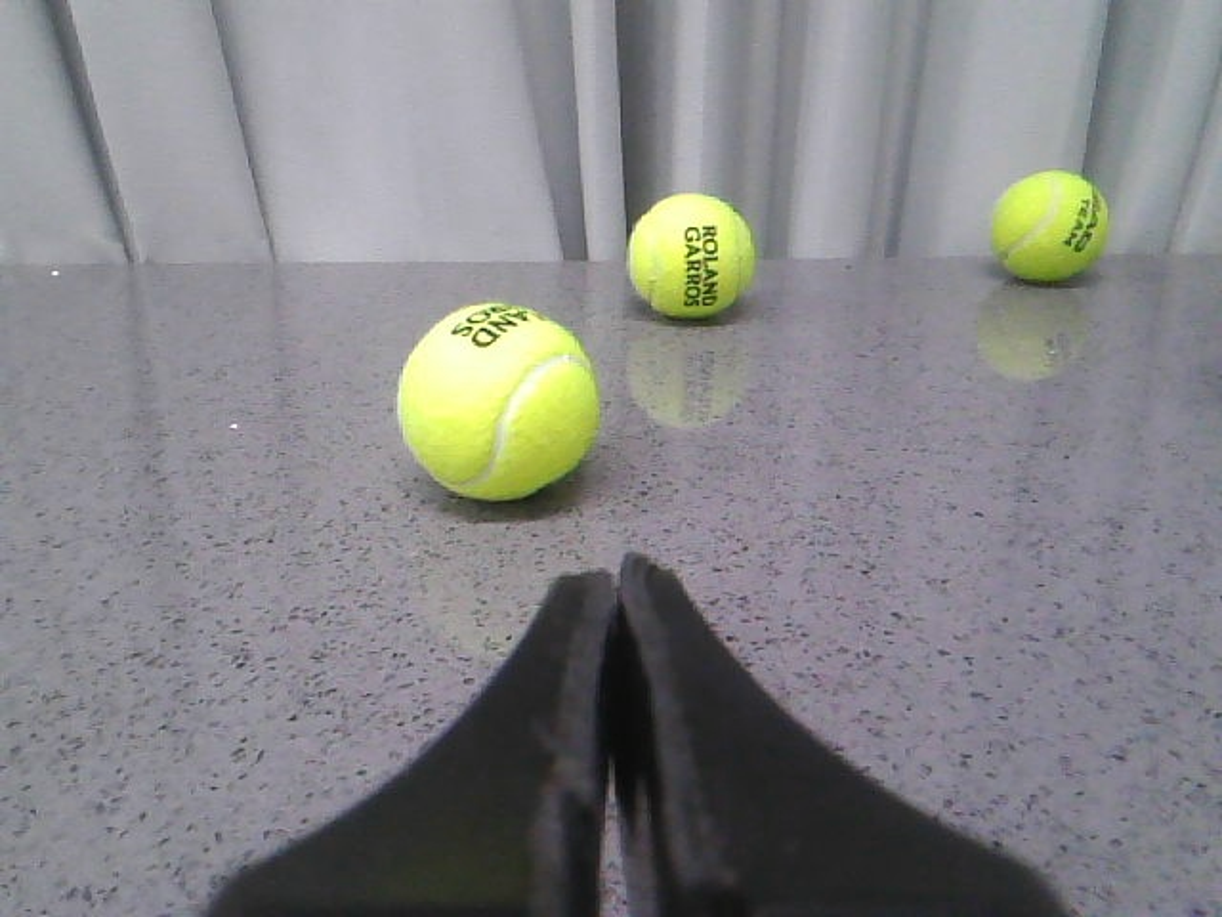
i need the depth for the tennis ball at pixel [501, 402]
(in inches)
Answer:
11.7
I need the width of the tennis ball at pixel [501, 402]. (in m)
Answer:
0.069
